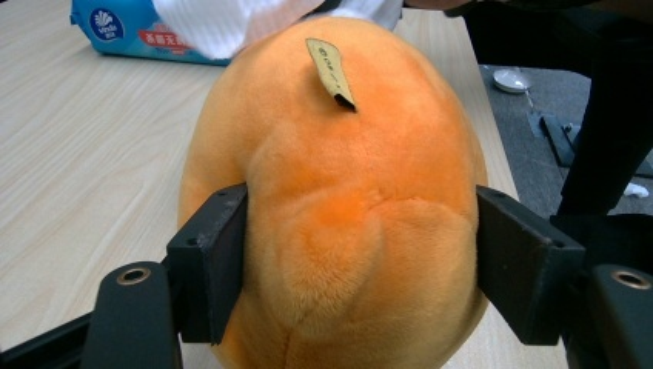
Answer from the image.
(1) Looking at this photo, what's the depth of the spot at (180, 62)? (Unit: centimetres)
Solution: 31.9 cm
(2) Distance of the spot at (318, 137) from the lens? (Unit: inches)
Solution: 3.0 in
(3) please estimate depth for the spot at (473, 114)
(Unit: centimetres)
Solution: 26.0 cm
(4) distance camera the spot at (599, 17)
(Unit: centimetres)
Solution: 30.0 cm
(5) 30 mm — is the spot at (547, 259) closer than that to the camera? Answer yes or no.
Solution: no
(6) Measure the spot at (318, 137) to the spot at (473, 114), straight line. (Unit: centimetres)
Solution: 22.2 cm
